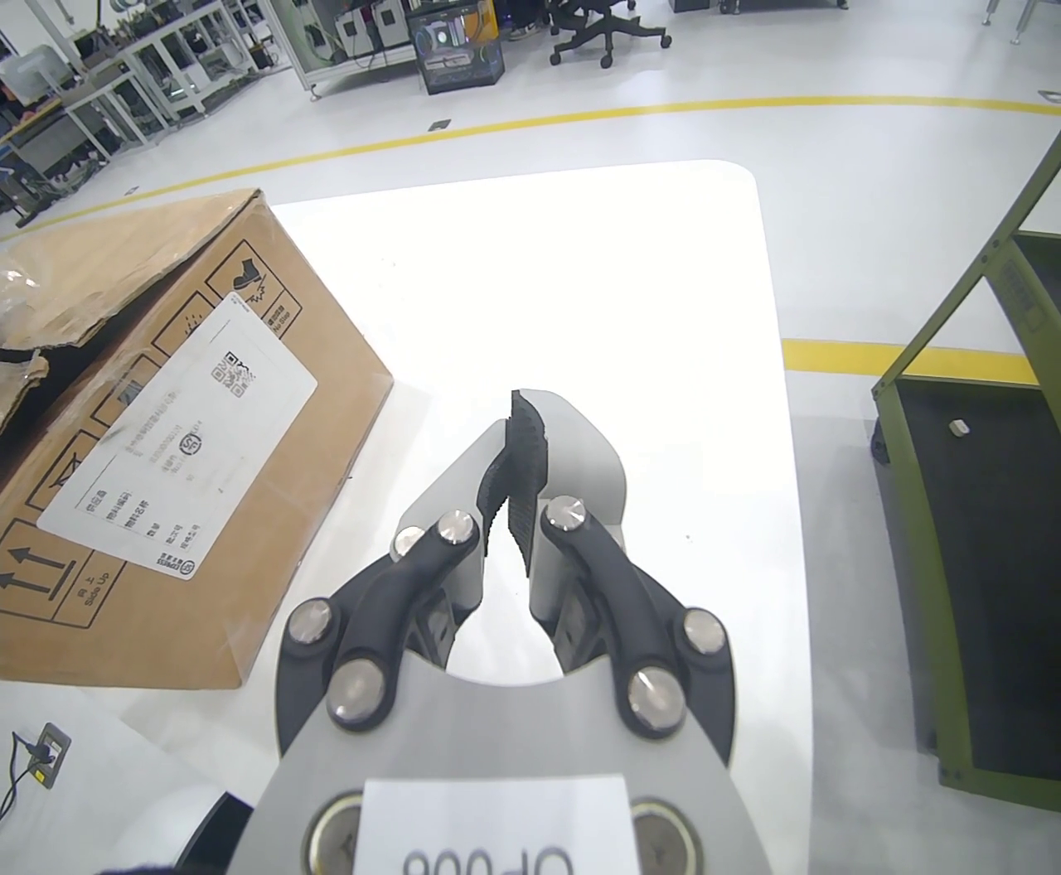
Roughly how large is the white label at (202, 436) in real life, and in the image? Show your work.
Real size ≈ 13.0 cm
Endpoints: (109, 552), (281, 341)
Apparent size = √((281 − 109)² + (552 − 341)²) = 272 px
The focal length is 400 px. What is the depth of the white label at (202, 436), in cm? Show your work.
Distance from the camera = focal length × real size ÷ apparent size = 400 × 13.0 ÷ 272 = 19.1 cm
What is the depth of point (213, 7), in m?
3.327
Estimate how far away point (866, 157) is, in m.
1.310
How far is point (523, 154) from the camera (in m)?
1.761
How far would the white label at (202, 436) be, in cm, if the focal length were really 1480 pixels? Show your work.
Distance from the camera = focal length × real size ÷ apparent size = 1480 × 13.0 ÷ 272 = 70.7 cm
